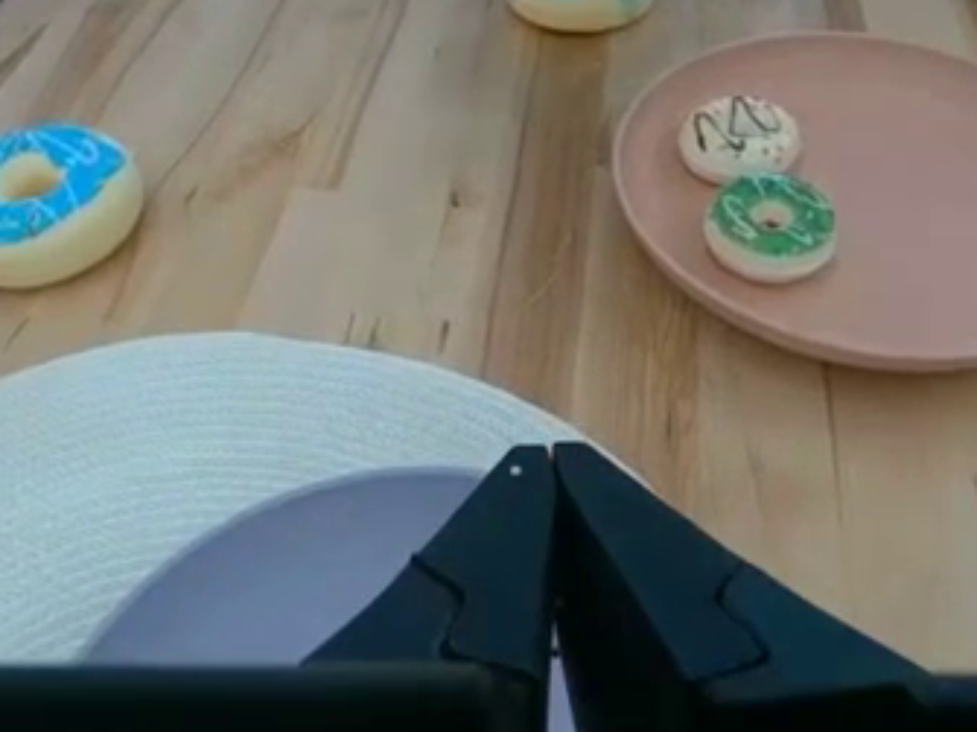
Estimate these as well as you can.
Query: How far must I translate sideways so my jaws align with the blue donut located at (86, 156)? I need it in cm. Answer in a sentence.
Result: Seen from the wrist camera, the blue donut located at (86, 156) is offset from the fingertips by 17.1 cm to the left.
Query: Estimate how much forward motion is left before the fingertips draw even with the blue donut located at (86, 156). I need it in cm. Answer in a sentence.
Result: Only counting the approach direction, the blue donut located at (86, 156) is forward of the fingertip plane by 29.6 cm.
